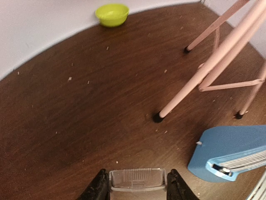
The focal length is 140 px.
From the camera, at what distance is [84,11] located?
1.262 ft

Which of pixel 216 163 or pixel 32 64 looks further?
pixel 32 64

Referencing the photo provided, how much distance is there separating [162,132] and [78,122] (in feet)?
0.62

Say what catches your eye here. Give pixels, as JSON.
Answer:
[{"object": "clear cover", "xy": [137, 180]}]

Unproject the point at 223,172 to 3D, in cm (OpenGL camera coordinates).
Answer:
(16.3, -12.7, -20.5)

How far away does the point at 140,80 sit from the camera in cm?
34.6

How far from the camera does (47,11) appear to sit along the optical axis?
1.002ft

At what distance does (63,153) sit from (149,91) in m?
0.24

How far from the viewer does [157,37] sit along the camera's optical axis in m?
0.42

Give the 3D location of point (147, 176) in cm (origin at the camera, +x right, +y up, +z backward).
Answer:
(0.7, -4.3, -7.7)

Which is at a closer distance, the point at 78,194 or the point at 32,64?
the point at 78,194

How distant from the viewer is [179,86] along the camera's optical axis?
1.138 ft

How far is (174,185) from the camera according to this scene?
0.239ft

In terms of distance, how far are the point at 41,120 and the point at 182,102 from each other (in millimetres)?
350

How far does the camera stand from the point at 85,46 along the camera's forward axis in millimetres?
387

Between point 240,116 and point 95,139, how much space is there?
14.63 inches

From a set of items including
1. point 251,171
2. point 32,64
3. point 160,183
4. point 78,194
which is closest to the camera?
point 160,183

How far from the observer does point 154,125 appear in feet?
0.99
